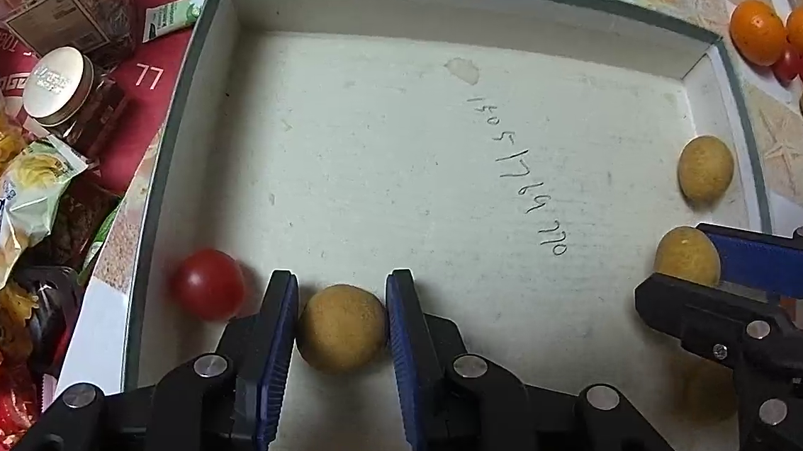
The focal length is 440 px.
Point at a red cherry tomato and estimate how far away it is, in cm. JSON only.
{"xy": [205, 282], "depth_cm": 11.6}
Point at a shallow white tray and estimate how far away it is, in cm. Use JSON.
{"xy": [347, 113], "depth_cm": 15.2}
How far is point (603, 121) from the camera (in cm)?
14.9
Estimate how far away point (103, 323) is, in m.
0.134
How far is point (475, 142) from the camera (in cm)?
14.7
